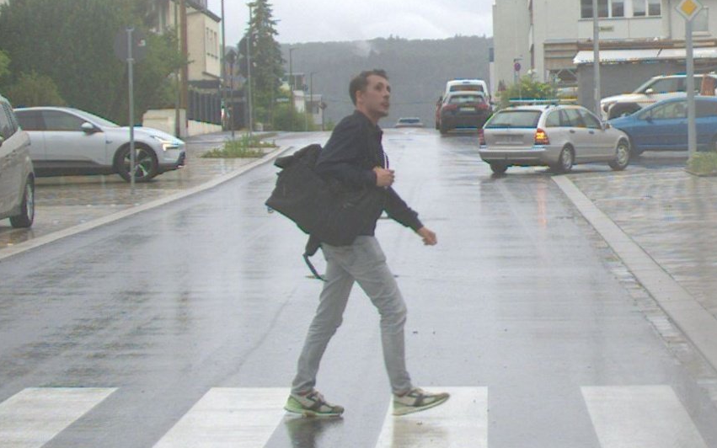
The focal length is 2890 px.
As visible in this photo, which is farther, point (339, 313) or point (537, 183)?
point (537, 183)

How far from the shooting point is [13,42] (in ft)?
215

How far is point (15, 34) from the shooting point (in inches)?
2798

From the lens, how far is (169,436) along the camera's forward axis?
44.0 feet

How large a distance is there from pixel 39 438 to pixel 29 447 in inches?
19.0

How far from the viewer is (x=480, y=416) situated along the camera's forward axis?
46.8ft

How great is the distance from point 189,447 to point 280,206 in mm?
1409

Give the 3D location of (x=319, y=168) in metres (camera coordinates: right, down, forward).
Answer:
(-0.19, -0.27, 14.00)

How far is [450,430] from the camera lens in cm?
1378

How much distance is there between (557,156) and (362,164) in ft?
145

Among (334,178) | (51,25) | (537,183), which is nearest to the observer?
(334,178)

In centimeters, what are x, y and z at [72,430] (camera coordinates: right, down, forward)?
(-135, 97, 1374)

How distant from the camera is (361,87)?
46.7ft

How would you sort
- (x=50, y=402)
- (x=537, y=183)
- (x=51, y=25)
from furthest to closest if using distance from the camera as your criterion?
1. (x=51, y=25)
2. (x=537, y=183)
3. (x=50, y=402)

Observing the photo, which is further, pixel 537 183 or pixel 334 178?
pixel 537 183

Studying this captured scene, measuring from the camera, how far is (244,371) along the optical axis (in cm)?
1658

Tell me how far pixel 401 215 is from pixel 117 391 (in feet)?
6.88

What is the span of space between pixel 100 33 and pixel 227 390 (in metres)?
56.4

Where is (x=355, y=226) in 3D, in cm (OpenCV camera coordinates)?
(-1, 1, 1399)

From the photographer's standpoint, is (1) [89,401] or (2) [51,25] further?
(2) [51,25]

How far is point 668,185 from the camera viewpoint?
8.67m

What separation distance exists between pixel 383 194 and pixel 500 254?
145 feet

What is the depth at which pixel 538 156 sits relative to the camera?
191 feet
